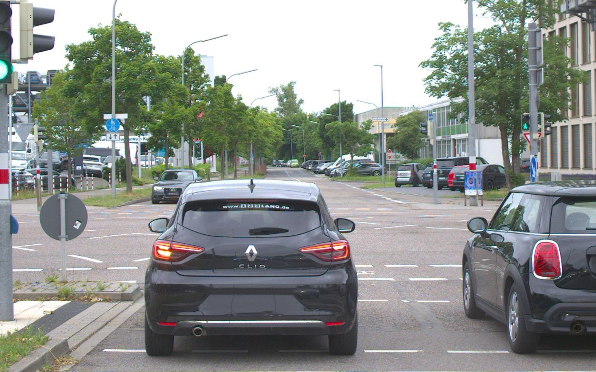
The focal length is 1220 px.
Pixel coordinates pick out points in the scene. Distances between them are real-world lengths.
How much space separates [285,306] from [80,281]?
7.06 meters

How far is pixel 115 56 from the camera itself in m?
56.5

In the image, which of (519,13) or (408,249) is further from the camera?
(519,13)

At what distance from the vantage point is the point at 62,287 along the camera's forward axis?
1465 centimetres

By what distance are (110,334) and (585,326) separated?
445 centimetres

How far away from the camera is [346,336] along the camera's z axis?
9143 millimetres

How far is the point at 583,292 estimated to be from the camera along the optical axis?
944cm

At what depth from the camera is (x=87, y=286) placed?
1466 cm

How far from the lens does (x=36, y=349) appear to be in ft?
30.5

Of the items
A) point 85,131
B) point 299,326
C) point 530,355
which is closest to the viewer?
point 299,326

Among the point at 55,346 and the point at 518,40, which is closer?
the point at 55,346

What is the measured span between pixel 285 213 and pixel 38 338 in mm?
2187

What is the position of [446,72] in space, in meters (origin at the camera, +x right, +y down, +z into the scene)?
(6.96, -5.31, 57.39)

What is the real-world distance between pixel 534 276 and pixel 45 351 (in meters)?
3.84

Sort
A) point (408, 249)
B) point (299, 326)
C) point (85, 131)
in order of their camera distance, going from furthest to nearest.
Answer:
1. point (85, 131)
2. point (408, 249)
3. point (299, 326)

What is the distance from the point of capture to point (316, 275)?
9.14m

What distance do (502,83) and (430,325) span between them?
140 feet

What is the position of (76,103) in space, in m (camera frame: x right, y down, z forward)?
(-11.74, -4.32, 64.63)

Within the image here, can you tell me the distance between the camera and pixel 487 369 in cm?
936

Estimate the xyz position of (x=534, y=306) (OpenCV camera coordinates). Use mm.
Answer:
(1860, 943, 9654)

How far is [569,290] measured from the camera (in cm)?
950

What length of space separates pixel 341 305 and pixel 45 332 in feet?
11.5
